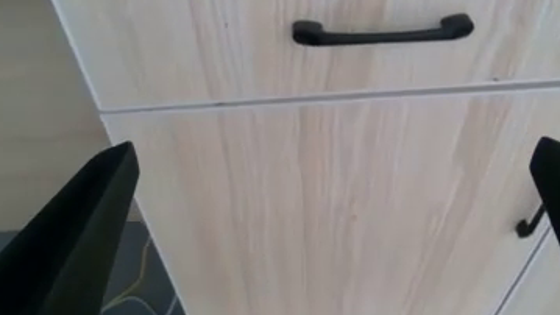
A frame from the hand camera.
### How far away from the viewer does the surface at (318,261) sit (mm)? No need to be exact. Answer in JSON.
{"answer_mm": 677}

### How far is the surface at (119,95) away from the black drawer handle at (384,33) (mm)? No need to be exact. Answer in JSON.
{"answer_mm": 214}

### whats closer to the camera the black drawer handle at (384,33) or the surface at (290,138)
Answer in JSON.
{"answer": "black drawer handle at (384,33)"}

